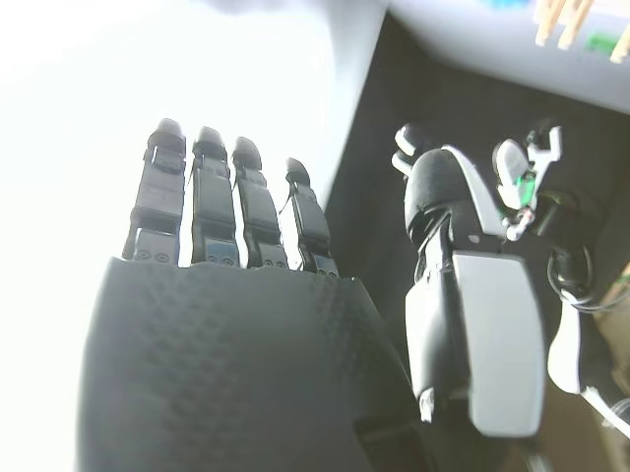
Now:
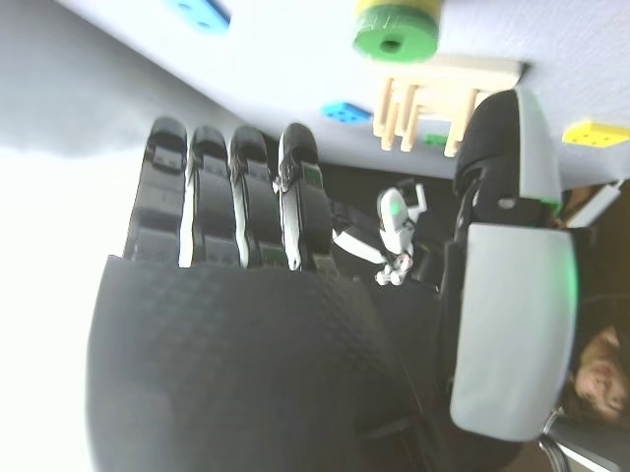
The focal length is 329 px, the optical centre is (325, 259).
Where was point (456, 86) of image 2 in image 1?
out of view
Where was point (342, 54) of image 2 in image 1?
out of view
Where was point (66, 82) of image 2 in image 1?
out of view
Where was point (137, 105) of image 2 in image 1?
out of view
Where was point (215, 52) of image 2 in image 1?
out of view
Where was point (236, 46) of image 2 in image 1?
out of view
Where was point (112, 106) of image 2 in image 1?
out of view
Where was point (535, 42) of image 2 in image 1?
out of view
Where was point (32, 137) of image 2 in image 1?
out of view
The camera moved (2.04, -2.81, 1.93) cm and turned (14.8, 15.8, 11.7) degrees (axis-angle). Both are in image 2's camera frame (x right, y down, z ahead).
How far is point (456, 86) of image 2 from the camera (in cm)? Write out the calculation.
Match in image 1: out of view, so can't triangulate
Depth: about 25.1 cm
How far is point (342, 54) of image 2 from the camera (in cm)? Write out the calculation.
Match in image 1: out of view, so can't triangulate
Depth: about 25.8 cm
